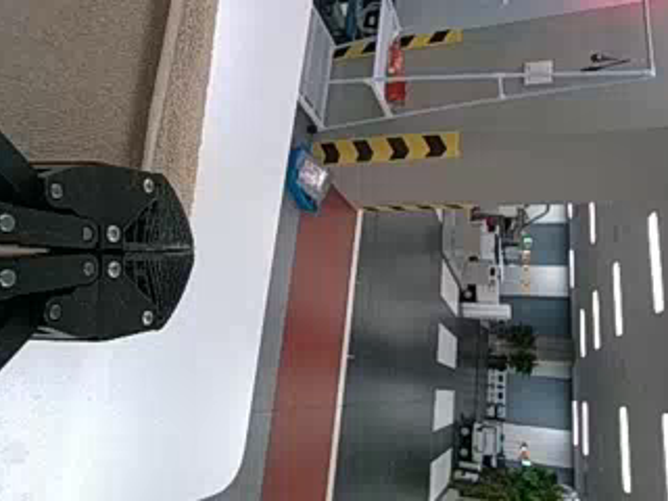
**Question:** In this picture, how far from the camera is the spot at (328, 163), in metres?
**Answer:** Its depth is about 2.48 m.

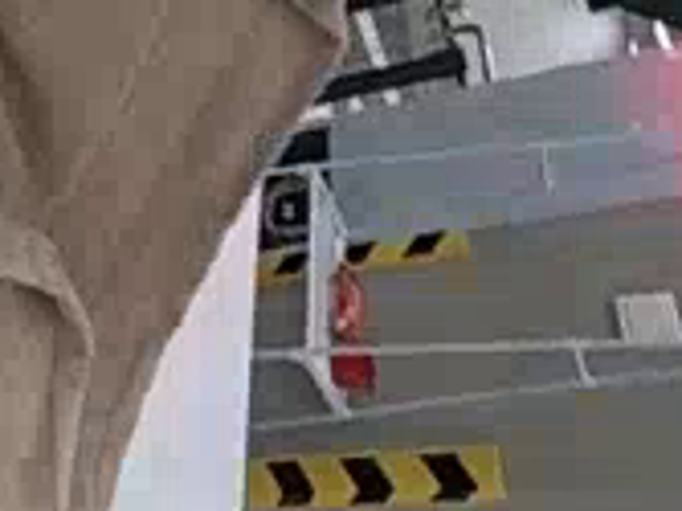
**Question:** In this picture, how far from the camera is the spot at (165, 259), in metres?
**Answer:** Its depth is about 0.36 m.

